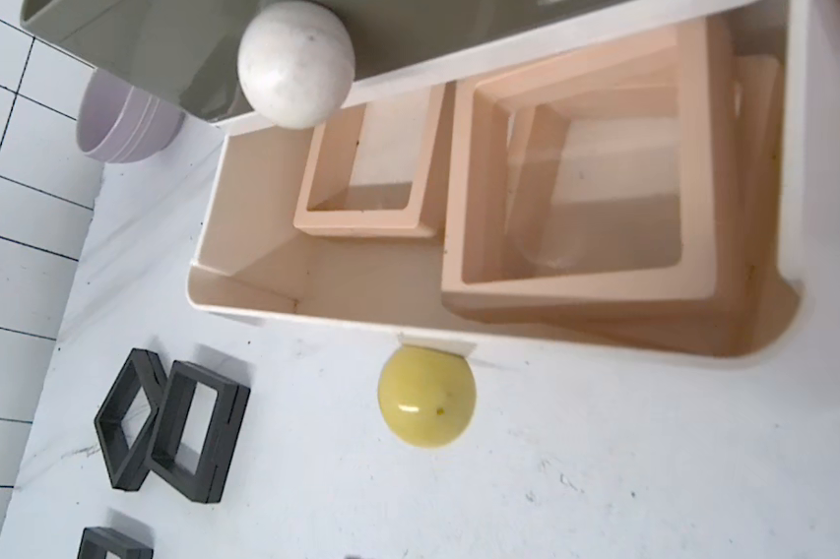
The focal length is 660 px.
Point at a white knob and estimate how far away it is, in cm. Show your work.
Location: (297, 47)
Edge pixels: (237, 63), (354, 63)
Span in pixels = 354 - 237 = 117 px
True span ≈ 2.7 cm
Distance from the camera = focal length · true span / span in pixels = 660 · 2.7 / 117 = 15.2 cm
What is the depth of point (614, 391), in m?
0.260
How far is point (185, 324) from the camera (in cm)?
50.1
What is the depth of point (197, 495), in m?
0.398
